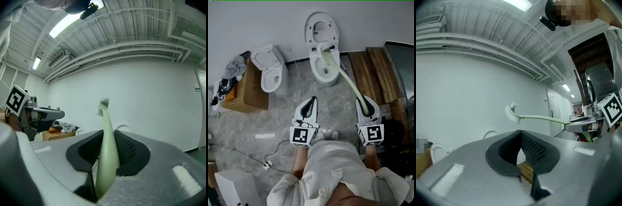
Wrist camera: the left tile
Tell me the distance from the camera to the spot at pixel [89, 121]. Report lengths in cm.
~145.2 cm
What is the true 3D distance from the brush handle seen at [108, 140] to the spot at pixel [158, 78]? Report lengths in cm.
~153.7 cm
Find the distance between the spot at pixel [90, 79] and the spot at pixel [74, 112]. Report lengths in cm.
~108.0 cm
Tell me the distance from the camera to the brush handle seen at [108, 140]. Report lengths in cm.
~8.9 cm
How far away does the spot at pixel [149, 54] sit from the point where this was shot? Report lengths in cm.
~91.8 cm
